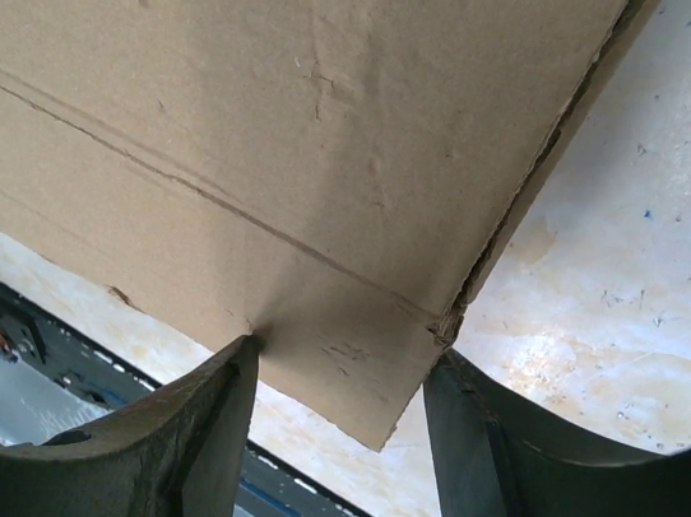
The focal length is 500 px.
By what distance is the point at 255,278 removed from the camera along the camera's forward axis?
0.446ft

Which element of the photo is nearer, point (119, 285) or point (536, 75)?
point (536, 75)

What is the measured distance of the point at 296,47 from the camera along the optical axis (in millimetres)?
102

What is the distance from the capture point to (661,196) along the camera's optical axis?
5.80 inches

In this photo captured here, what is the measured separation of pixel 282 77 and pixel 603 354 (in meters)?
0.157

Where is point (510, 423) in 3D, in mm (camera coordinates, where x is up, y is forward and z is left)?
(-27, 80, -27)

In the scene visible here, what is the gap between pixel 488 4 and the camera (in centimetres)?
8.3

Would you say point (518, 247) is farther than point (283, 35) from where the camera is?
Yes

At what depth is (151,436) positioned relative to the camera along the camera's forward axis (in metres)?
0.071

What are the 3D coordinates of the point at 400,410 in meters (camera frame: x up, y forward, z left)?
(-0.041, 0.134, -0.015)

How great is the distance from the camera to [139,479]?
61 millimetres

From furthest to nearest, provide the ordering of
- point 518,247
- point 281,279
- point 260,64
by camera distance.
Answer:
point 518,247
point 281,279
point 260,64

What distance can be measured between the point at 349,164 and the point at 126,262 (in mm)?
90

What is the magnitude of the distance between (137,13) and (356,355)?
3.86 inches

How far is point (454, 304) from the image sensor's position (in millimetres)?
112

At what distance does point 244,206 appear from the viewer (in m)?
0.126

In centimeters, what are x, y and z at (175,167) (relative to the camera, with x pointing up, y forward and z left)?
(2.4, 13.1, 4.4)

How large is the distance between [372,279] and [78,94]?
0.095 m

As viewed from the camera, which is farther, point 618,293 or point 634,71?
point 618,293

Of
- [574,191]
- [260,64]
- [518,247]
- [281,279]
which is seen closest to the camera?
[260,64]

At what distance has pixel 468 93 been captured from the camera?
3.58 inches

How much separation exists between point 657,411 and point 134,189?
0.205 metres

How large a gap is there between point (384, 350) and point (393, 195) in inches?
1.65
